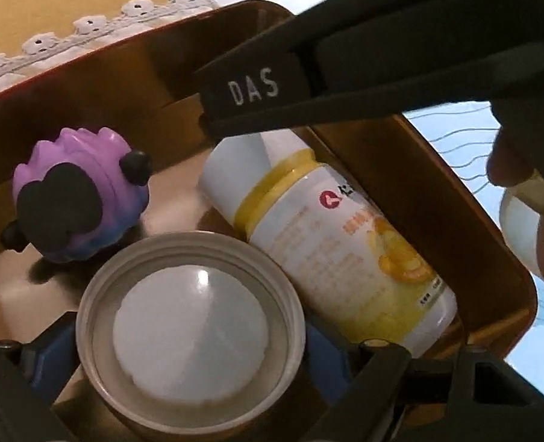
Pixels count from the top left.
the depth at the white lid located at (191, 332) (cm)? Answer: It's roughly 12.5 cm from the lens.
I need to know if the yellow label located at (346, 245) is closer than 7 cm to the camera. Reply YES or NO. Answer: NO
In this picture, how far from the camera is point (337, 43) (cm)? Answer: Roughly 6.3 cm.
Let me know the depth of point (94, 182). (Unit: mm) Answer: That's 140 mm.
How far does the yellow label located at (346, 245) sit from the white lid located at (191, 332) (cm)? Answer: Estimated: 5.9 cm.
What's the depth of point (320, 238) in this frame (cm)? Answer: Maybe 15.0 cm.
